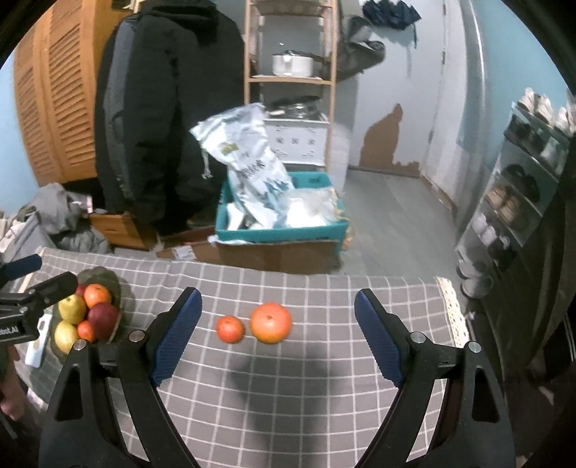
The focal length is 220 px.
the small orange located at column 230, row 329 depth value: 12 inches
the surface at column 180, row 319 vs the large orange located at column 270, row 323 nearer camera: the surface at column 180, row 319
the surface at column 250, row 418 to the small orange located at column 230, row 329 dist: 6 inches
the surface at column 377, row 101 z-depth: 49 inches
camera-nearest of the surface at column 191, row 164 and the surface at column 250, row 418: the surface at column 250, row 418
depth at the surface at column 318, row 352: 13 inches
viewer distance to the surface at column 419, row 178: 62 inches
